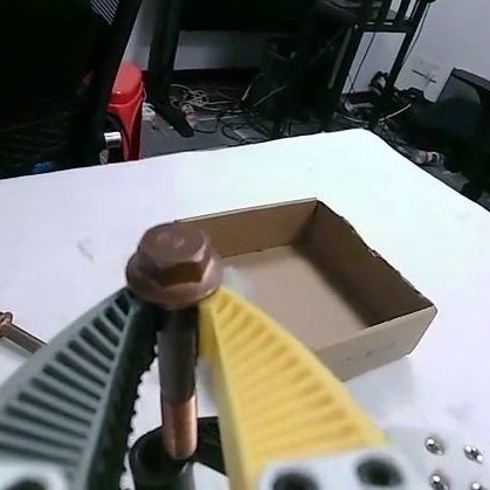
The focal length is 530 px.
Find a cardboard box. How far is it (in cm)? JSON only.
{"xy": [312, 274], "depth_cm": 47.0}
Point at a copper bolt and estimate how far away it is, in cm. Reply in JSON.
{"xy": [174, 270], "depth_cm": 10.8}
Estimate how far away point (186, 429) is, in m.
0.142
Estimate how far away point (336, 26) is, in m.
2.296
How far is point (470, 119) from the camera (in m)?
1.838
